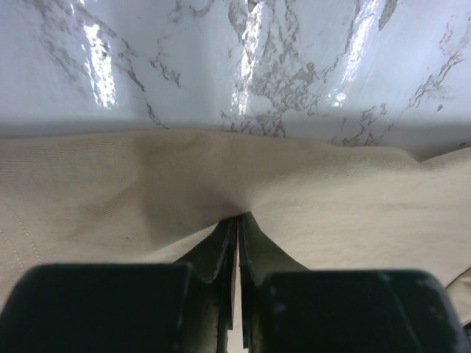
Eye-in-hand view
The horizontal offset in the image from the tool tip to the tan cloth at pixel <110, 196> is 5 centimetres left.
